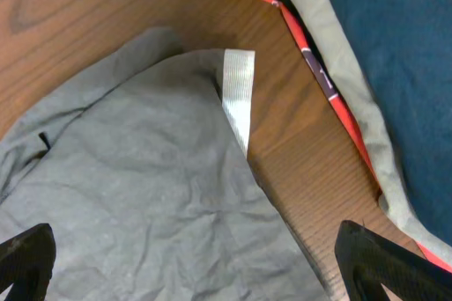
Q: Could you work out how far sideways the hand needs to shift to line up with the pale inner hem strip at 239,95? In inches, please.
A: 1.3 to the right
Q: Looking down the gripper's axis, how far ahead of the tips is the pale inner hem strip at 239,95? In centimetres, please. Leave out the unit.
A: 14.1
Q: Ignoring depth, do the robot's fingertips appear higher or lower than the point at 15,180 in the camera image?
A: lower
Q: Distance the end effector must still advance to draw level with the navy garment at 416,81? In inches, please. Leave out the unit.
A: 4.8
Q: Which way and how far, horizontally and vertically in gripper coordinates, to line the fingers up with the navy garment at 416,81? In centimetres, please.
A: 15.1 to the right, 2.8 up
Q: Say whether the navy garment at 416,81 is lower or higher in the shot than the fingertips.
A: higher
